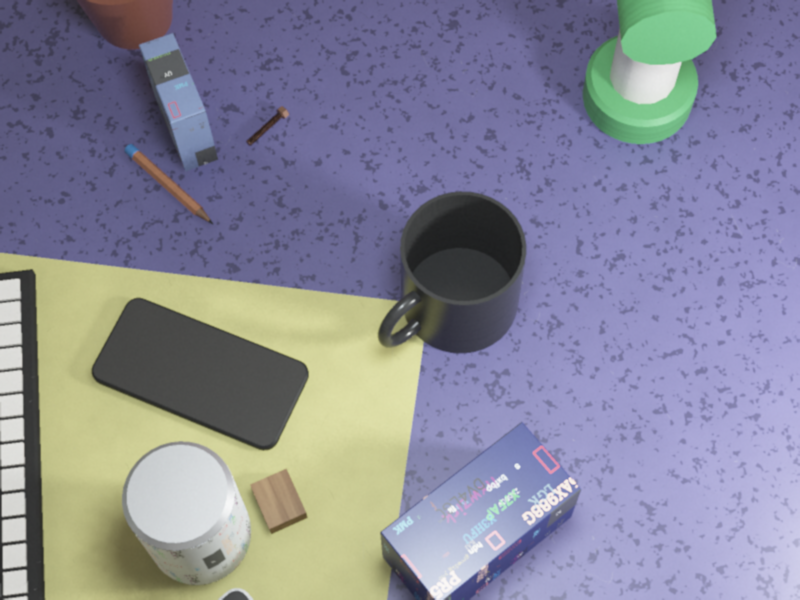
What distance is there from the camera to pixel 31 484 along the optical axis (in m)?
1.038

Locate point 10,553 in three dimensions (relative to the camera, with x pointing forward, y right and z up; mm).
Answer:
(1014, -276, -180)

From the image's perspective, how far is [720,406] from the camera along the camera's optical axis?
1.070 meters

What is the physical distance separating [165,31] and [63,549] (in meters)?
0.445

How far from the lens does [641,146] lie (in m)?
1.161

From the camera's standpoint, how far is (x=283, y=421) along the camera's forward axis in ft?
3.481

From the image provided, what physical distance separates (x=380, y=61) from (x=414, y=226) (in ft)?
0.696

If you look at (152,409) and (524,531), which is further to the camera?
(152,409)

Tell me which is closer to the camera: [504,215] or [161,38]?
[504,215]

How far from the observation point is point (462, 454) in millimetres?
1058

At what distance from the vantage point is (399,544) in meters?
0.957

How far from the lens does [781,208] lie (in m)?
1.137

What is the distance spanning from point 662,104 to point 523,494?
355 mm

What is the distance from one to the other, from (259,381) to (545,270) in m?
0.239

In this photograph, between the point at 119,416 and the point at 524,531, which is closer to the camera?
the point at 524,531

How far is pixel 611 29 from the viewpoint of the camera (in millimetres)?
1207

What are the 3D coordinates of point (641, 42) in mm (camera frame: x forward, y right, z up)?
(1037, 175, 187)
